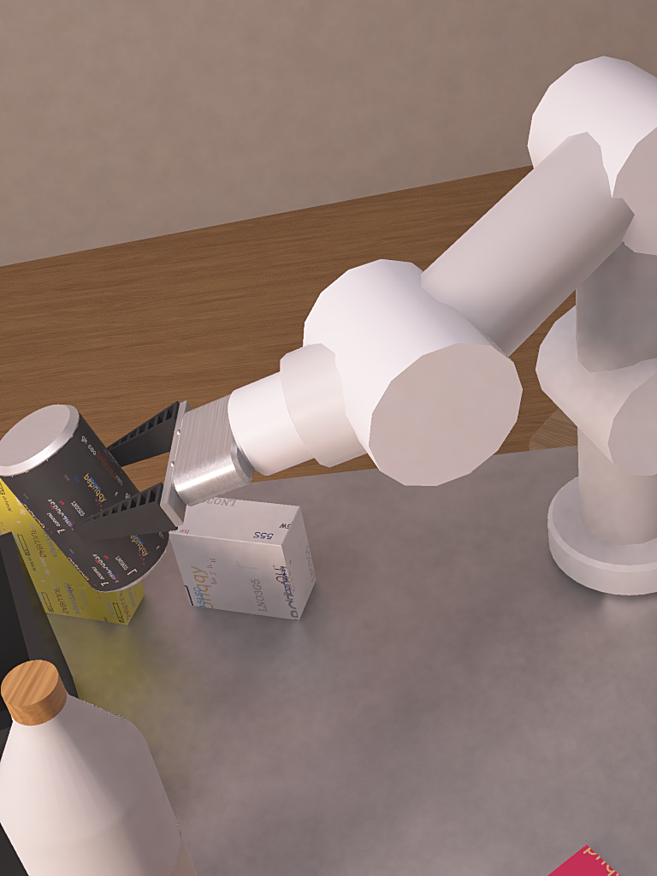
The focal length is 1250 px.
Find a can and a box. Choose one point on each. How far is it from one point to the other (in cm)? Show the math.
Can: pixel (75, 491), depth ≈ 80.5 cm
Box: pixel (245, 557), depth ≈ 103.8 cm
Difference in the image plane ≈ 11.3 cm
Depth difference = 103.8 − 80.5 = 23.3 cm
Distance = √(difference in the image plane² + depth difference²) = √(11.3² + 23.3²) = 25.9 cm
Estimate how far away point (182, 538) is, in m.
1.047
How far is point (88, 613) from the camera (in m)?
1.104
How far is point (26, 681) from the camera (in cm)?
64.3
